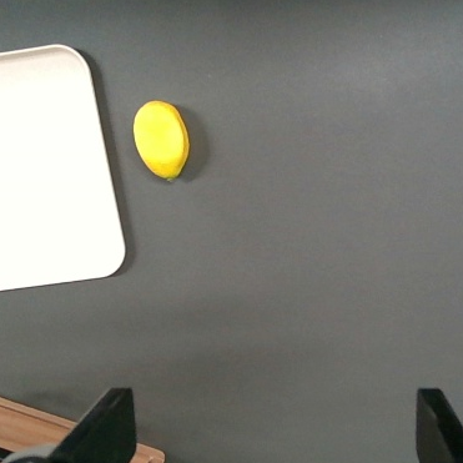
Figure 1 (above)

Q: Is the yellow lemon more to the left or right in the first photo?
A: left
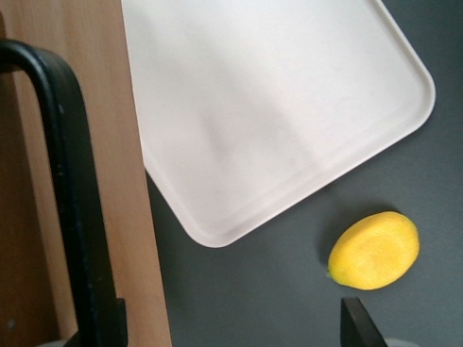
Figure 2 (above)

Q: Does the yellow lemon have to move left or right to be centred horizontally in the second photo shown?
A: left
